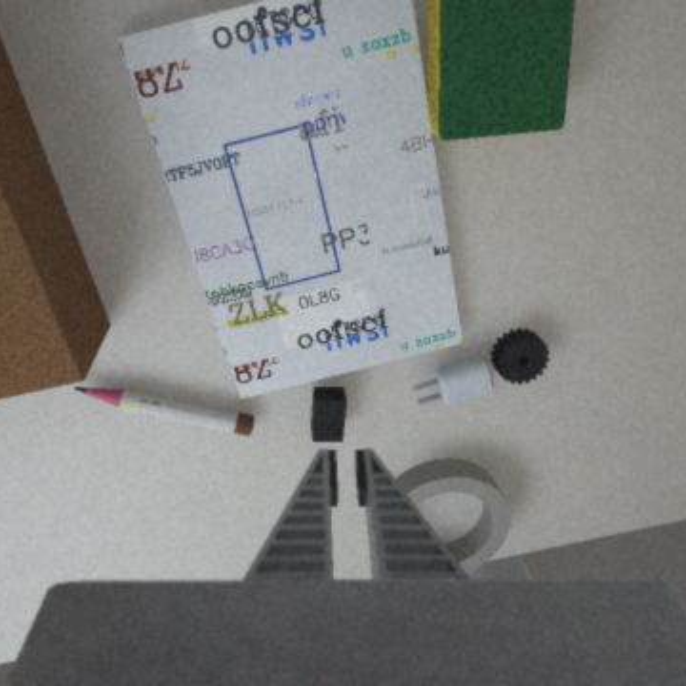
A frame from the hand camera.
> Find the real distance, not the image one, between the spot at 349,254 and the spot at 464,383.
About 13 centimeters.
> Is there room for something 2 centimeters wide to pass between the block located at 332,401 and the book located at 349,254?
Nope.
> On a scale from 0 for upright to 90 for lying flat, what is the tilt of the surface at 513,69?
About 90 deg.
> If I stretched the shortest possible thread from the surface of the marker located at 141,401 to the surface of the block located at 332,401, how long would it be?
About 4 centimeters.
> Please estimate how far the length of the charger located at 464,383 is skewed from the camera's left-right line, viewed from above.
About 17 deg.
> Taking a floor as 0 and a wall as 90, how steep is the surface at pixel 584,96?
About 0 deg.
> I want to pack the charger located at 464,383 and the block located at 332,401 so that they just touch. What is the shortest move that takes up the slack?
About 5 centimeters.
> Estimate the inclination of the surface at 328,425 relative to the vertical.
About 90 deg.
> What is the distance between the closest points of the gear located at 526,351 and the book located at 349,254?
About 3 centimeters.
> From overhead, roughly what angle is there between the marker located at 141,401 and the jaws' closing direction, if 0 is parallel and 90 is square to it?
About 17 deg.
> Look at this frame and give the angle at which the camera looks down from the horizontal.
About 63 deg.
